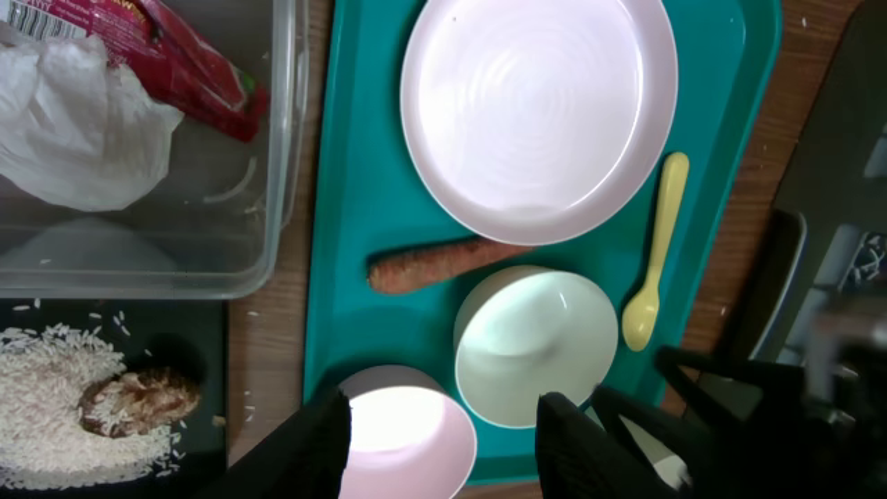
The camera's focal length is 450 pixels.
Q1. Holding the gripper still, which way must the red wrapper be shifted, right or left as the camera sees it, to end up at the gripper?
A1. right

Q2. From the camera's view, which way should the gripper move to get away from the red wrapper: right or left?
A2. right

